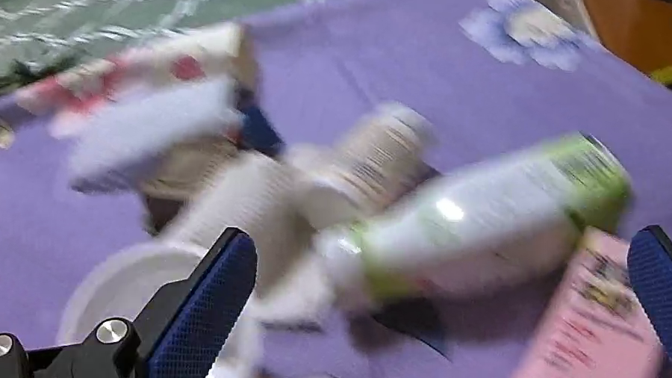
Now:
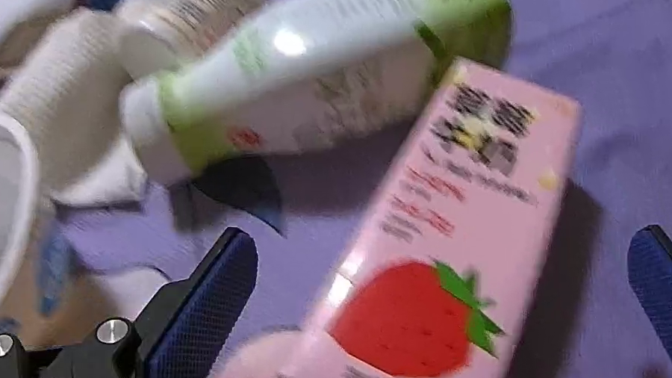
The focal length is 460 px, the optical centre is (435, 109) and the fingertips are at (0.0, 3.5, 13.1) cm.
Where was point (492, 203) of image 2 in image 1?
[619, 344]
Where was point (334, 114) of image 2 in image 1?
[498, 272]
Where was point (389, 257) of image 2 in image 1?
out of view
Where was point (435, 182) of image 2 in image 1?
[580, 329]
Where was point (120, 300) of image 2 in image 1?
out of view
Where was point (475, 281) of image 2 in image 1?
out of view
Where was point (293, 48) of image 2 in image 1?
[473, 225]
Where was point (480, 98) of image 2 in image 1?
[611, 265]
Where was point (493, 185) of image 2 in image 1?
[621, 331]
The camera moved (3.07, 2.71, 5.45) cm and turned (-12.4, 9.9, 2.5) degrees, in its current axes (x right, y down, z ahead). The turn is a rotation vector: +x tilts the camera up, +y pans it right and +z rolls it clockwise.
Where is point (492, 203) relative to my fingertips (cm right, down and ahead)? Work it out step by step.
In image 1: (619, 344)
Lens distortion: too large to triangulate
Depth: about 12.7 cm
Right of the camera = (x - centre x) * depth / focal length = (492 - 435) * 12.7 / 460 = 1.6 cm
Down from the camera = (y - centre y) * depth / focal length = (203 - 109) * 12.7 / 460 = 2.6 cm
From the fingertips = (right, down, depth) - fingertips = (1.6, 2.6, 12.7) - (0.0, 3.5, 13.1) = (1.6, -0.9, -0.4) cm
If I closed now, would that point be between the fingertips? yes
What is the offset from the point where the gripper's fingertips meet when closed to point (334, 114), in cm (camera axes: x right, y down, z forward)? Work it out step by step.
In image 1: (498, 272)
Lens distortion: small
Without the rotation = (498, 272) rotated by (12.4, -9.9, -2.5) degrees = (421, 164)
Shift in x = 421 - 334 = 87 px
Pixels from centre = 421 - 435 = -14 px
Depth = (focal length * move right - pixels from centre * move ahead) / shift = (460 * 3.07 - (-14) * 5.45) / 87 = (1412.2 - (-76.3)) / 87 = 1488.5 / 87 = 17.1 cm
Right of the camera = (x - centre x) * depth / focal length = (334 - 435) * 17.1 / 460 = -3.8 cm
Down from the camera = (y - centre y) * depth / focal length = (114 - 109) * 17.1 / 460 = 0.2 cm
From the fingertips = (right, down, depth) - fingertips = (-3.8, 0.2, 17.1) - (0.0, 3.5, 13.1) = (-3.8, -3.3, 4.0) cm
If I closed now, would that point be between the fingertips? no
